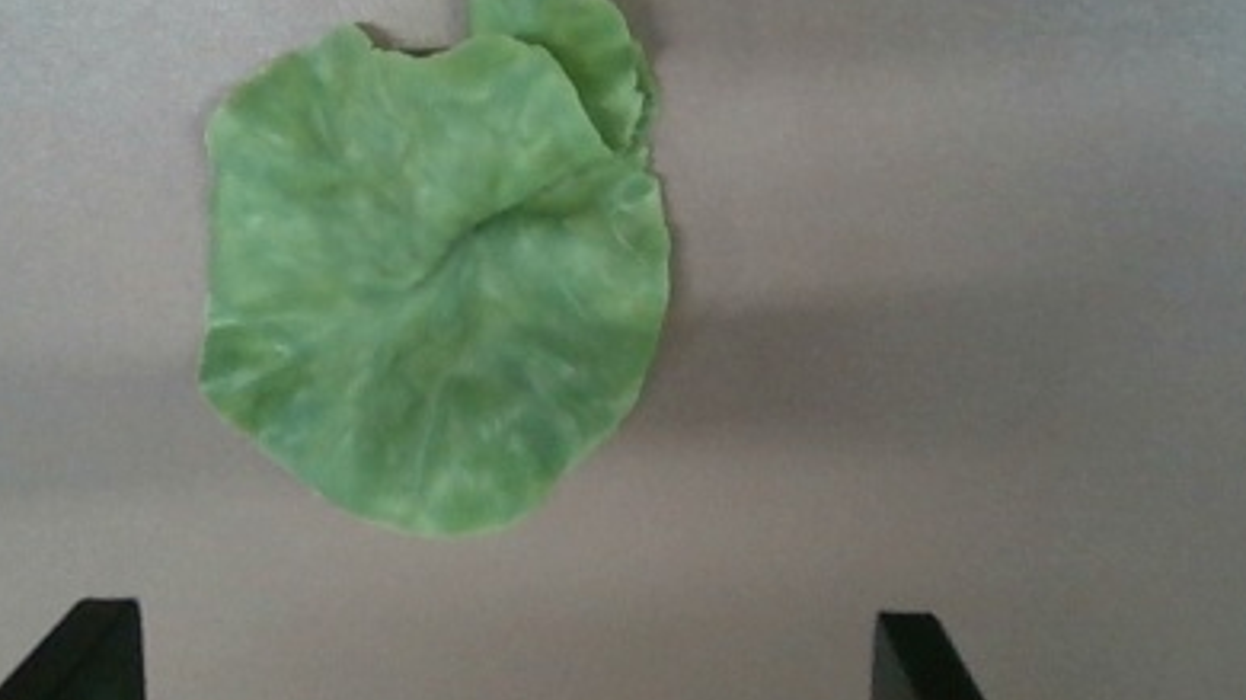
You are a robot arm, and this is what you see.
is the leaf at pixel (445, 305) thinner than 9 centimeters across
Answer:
no
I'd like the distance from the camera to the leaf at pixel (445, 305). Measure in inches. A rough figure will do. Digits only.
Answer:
11
